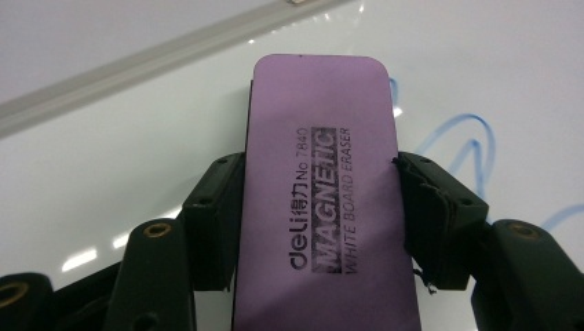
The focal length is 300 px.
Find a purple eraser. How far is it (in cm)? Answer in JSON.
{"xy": [325, 276], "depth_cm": 7.6}
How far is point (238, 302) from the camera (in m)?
0.074
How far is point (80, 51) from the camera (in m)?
0.160
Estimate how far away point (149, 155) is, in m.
0.128
